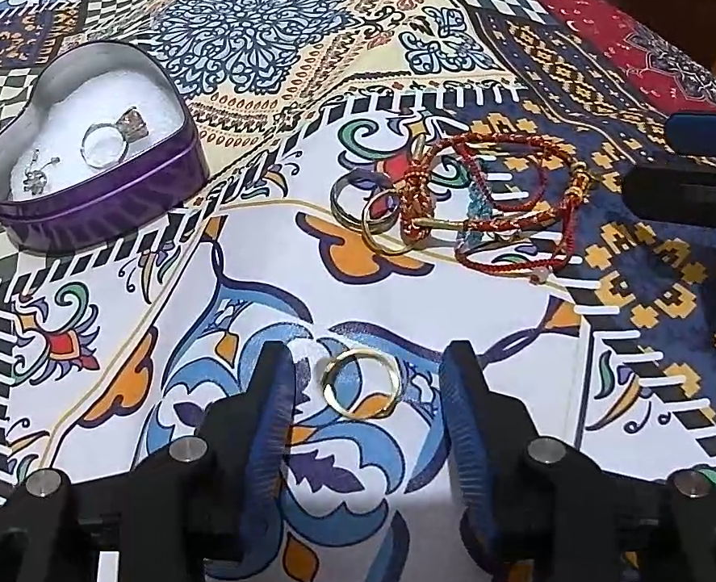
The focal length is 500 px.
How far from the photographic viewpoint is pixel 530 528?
0.220ft

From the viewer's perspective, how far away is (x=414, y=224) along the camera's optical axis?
150 mm

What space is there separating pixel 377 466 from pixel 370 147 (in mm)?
105

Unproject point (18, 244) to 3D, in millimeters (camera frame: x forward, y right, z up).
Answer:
(181, -150, 16)

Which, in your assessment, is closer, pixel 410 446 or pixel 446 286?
pixel 410 446

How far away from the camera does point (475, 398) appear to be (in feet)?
0.316

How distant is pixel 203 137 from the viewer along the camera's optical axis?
8.26 inches

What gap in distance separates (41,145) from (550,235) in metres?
0.208

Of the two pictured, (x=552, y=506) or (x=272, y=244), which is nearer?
(x=552, y=506)

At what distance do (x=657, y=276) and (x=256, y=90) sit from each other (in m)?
0.191

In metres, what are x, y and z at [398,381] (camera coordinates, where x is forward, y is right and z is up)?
(0.122, 0.010, -0.023)

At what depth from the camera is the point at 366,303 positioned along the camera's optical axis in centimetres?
13.5

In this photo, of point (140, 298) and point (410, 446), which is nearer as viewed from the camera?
point (410, 446)

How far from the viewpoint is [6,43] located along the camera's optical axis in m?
0.287

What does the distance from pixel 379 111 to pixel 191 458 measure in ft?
0.461

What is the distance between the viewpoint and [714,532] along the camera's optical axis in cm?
5.5

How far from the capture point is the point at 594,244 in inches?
5.73

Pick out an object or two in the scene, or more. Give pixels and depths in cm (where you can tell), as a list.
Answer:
- small gold ring (361,387)
- purple heart-shaped tin (94,152): 17.5 cm
- patterned bedspread (288,35): 23.8 cm
